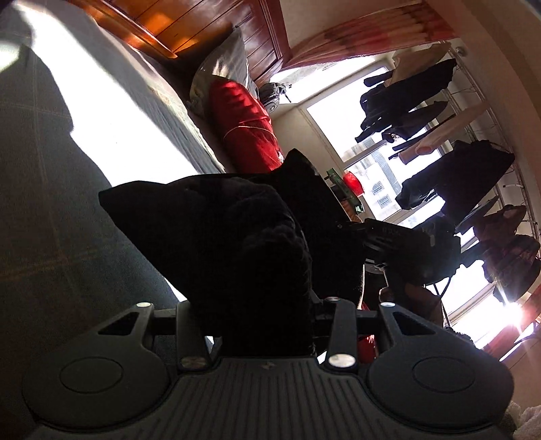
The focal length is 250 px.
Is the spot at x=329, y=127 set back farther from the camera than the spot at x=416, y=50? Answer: Yes
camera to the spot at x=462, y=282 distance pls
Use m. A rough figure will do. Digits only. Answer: 2.4
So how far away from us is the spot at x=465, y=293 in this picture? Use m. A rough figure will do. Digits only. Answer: 2.4
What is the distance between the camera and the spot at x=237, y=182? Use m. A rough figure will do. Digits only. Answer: 0.1
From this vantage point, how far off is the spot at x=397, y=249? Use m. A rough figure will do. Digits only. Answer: 0.2
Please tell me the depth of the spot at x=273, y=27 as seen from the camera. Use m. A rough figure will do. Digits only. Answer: 0.9
